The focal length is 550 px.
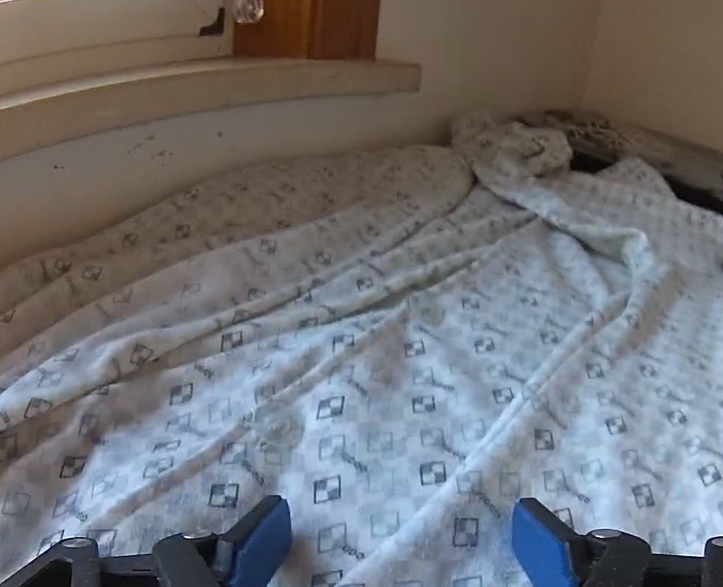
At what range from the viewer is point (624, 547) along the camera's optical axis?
0.084 meters

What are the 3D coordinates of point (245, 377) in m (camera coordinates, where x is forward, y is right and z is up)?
(0.216, -0.046, -0.033)

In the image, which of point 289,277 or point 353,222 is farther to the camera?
point 353,222

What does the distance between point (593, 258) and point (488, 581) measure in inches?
10.92

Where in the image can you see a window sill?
(111, 94)

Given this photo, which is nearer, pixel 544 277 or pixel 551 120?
pixel 544 277

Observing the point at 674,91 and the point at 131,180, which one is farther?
the point at 674,91

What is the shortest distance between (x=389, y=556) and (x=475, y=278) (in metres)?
0.192

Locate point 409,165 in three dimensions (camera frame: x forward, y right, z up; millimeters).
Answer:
(474, 40, 112)

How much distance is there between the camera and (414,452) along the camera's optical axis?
0.604 feet

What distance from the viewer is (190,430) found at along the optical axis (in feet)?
0.612

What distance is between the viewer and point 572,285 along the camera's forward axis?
12.69 inches

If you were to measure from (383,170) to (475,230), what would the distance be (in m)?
0.128

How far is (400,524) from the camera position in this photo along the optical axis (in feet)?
0.510

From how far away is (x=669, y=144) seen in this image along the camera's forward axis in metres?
0.733

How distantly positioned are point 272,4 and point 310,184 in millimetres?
173

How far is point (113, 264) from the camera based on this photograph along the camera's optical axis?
0.283m

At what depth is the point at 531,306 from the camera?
288 millimetres
